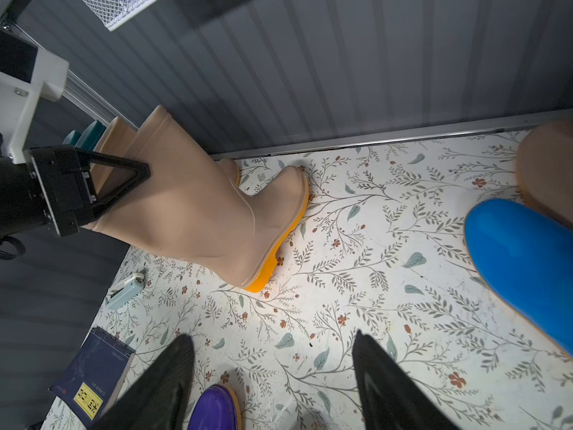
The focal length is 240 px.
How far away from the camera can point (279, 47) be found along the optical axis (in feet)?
1.293

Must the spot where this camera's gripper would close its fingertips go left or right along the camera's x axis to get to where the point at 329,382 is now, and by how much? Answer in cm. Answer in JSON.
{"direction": "right", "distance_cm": 6.2}

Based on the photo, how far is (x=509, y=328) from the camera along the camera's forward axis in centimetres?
28.8

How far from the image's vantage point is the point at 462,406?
27.7cm

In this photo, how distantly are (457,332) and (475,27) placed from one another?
35.7cm

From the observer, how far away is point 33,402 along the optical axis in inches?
22.27

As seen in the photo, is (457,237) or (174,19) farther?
(174,19)

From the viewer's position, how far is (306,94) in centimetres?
46.1

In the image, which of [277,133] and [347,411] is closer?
[347,411]

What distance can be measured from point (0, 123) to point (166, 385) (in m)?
0.239

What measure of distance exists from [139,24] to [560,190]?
657 millimetres

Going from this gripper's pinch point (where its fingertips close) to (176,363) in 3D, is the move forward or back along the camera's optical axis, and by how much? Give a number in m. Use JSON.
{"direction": "back", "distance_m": 0.017}

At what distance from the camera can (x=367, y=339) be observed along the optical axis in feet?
0.291

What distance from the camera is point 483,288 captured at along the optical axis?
0.313 m

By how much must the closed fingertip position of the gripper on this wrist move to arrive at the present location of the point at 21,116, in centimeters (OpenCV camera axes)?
(-20.5, -12.1, 8.2)

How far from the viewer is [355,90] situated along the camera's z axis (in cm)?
43.0

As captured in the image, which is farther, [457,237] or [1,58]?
[457,237]

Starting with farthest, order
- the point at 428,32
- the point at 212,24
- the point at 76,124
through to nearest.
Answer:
the point at 76,124
the point at 212,24
the point at 428,32

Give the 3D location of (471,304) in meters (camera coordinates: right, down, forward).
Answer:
(0.228, 0.103, 0.311)

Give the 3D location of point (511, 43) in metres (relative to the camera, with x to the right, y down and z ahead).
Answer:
(0.288, -0.205, 0.320)

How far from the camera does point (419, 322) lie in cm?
32.4

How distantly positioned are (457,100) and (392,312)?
332 millimetres

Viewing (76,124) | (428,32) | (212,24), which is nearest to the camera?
(428,32)

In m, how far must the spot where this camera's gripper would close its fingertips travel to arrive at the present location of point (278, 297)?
0.336

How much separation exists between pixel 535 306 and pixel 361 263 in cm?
18.7

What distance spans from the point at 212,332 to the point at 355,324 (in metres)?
0.260

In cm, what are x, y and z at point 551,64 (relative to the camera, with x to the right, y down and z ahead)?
(34.8, -18.4, 33.1)
